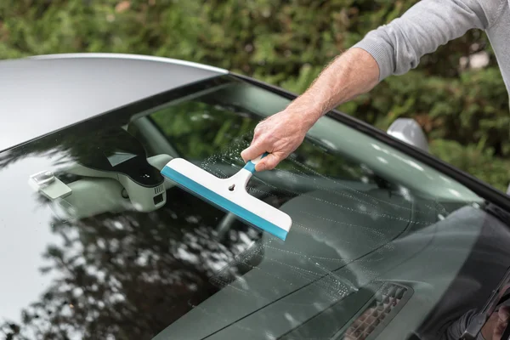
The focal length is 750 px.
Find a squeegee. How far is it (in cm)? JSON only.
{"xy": [230, 195], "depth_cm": 124.2}
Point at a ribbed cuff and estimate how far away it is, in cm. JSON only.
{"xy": [378, 53], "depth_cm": 140.5}
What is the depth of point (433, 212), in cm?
142.3
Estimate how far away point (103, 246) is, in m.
1.167
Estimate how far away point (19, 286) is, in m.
1.102
